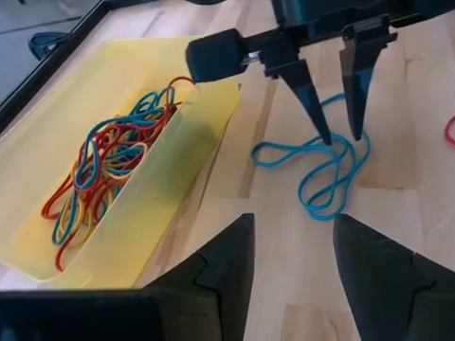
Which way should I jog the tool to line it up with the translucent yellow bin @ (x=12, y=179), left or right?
left
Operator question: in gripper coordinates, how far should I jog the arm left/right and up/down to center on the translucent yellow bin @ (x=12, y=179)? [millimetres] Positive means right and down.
[-266, 54]
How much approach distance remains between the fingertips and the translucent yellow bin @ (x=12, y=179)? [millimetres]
186
